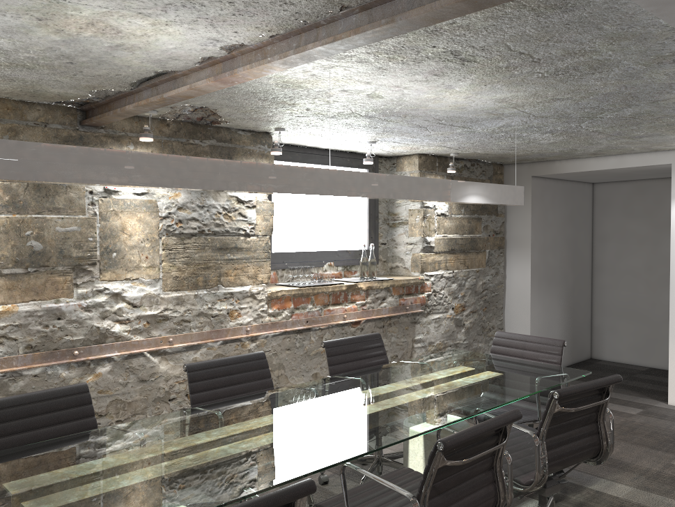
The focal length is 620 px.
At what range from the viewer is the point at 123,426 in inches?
96.9

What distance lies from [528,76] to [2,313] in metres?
2.78

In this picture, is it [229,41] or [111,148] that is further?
[111,148]

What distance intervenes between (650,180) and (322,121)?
441 centimetres

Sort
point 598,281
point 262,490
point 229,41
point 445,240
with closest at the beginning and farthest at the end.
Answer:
point 262,490 < point 229,41 < point 445,240 < point 598,281

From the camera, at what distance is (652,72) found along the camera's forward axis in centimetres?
261

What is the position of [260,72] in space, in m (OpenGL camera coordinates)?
(-0.28, 0.66, -2.27)

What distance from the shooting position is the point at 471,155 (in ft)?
18.2

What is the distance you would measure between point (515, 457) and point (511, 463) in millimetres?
562

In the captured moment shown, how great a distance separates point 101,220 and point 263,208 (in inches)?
43.6

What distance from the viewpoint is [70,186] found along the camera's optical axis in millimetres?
3350

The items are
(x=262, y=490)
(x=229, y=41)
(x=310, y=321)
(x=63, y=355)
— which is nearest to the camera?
(x=262, y=490)

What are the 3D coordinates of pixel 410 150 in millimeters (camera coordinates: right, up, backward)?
(613, 864, -5163)

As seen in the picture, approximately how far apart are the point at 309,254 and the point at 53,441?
9.53 ft

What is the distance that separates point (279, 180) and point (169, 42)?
631 millimetres

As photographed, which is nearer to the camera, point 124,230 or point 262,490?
point 262,490

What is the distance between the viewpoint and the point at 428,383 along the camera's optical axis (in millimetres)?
3114

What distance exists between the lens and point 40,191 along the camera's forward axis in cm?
325

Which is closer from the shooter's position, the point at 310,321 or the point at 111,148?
the point at 111,148

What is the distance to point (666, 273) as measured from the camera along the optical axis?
647 cm

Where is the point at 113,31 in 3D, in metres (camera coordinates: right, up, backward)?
(-0.75, 0.74, -2.08)

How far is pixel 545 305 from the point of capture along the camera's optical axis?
6.34 m

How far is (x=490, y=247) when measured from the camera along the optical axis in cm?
611
